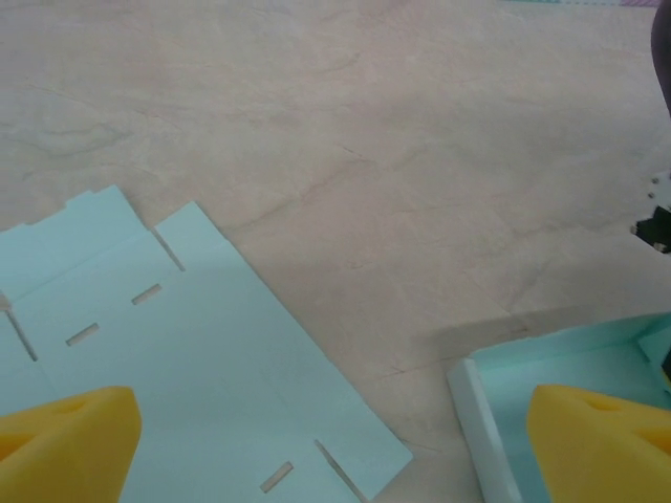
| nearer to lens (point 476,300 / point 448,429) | point 448,429 |
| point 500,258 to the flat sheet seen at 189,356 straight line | 23.6 cm |
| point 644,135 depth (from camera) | 40.1 cm |
